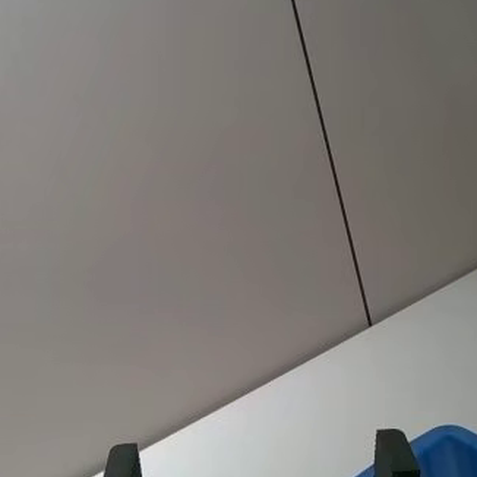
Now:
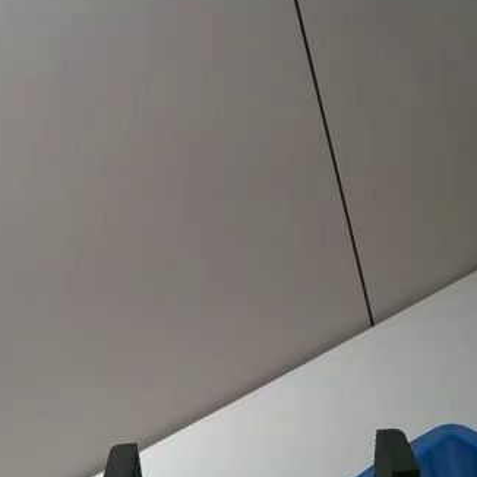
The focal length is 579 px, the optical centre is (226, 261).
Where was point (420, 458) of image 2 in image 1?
[420, 458]
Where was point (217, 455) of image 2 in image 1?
[216, 455]
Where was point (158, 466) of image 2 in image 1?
[158, 465]
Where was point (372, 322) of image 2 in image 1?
[370, 322]
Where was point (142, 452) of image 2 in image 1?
[142, 452]
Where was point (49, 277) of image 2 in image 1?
[48, 278]
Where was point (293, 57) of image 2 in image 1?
[292, 58]
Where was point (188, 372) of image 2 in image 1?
[187, 372]
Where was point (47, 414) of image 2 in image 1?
[47, 415]
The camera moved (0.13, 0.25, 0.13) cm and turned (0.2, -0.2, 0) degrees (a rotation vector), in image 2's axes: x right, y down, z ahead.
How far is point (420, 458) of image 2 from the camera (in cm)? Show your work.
Match in image 1: (420, 458)
Lens distortion: small
With the camera's turn undone = (420, 458) rotated by (-0.2, 0.2, 0) degrees = (422, 460)
Shift in x = 422 − 420 = 2 px, too small to triangulate
Depth ≈ 33.2 cm
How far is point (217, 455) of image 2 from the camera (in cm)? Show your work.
Match in image 1: (216, 455)
Lens distortion: small
With the camera's turn undone = (216, 455) rotated by (-0.2, 0.2, 0) degrees = (218, 457)
Shift in y = 457 − 455 = 2 px, too small to triangulate
Depth ≈ 50.3 cm
